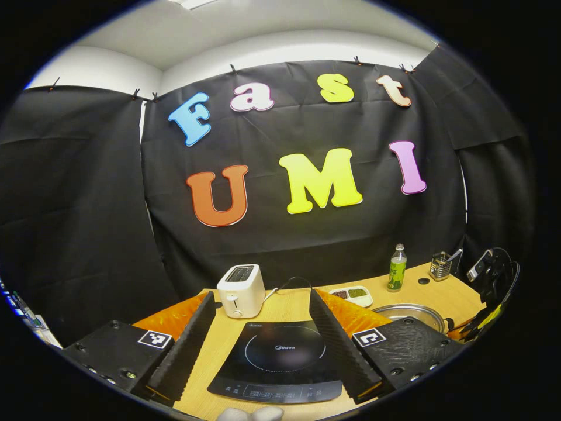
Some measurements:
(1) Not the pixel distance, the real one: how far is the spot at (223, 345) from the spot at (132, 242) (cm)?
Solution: 67.5 cm
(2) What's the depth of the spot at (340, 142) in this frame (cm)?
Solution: 76.9 cm
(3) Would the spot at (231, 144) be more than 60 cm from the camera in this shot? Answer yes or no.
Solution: Yes
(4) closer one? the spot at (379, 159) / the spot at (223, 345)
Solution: The spot at (223, 345)
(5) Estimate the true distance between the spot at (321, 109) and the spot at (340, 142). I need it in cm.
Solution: 20.9 cm
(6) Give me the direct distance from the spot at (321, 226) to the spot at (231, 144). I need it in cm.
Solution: 58.4 cm
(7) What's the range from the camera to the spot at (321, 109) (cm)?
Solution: 75.4 cm
